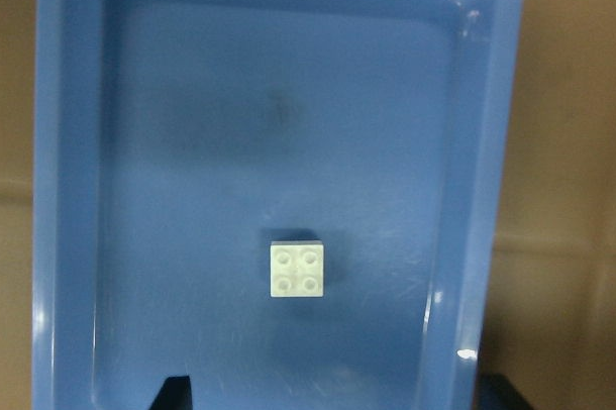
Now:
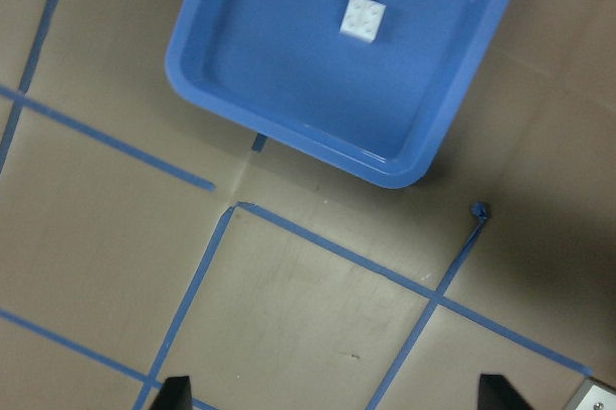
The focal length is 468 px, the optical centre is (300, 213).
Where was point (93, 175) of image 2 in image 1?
out of view
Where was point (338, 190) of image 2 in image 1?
out of view
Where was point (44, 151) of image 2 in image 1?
out of view
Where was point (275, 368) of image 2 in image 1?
out of view
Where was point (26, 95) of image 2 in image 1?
out of view
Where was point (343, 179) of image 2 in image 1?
out of view
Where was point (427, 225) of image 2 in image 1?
out of view
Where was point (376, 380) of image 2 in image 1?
out of view
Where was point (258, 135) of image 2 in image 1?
out of view
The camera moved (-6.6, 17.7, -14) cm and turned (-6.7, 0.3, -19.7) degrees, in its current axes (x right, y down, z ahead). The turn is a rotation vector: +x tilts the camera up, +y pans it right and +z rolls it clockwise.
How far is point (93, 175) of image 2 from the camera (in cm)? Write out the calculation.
Match in image 1: out of view, so can't triangulate
Depth by eye ≈ 49.1 cm
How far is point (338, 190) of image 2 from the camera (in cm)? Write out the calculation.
Match in image 1: out of view, so can't triangulate
Depth by eye ≈ 48.2 cm
